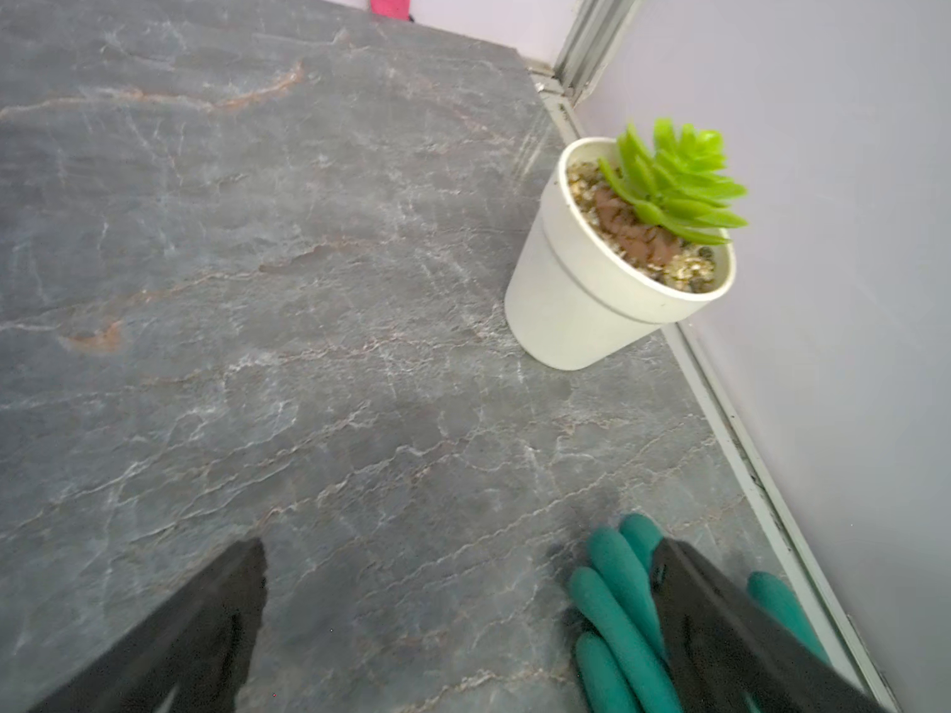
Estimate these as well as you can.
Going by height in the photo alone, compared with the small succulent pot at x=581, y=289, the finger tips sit lower.
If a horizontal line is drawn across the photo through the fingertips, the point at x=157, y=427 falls above it.
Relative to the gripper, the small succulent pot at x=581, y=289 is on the right.
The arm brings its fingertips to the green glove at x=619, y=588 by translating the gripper 2.6 inches to the right, 2.9 inches down and 1.9 inches forward.
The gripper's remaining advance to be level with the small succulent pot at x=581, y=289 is 4.5 inches.
